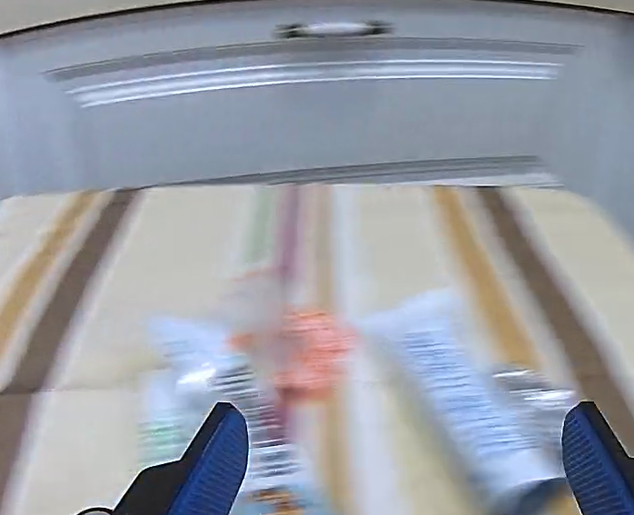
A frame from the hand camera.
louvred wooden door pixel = Not visible.
farther item, the point at <483, 458> vs the point at <134, 18> = The point at <134, 18>.
white tube-like pack (x, y) = <478, 412>
the point at <359, 152> → the point at <563, 128> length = 294 mm.
pixel of the blue-and-white wrapper = <278, 503>
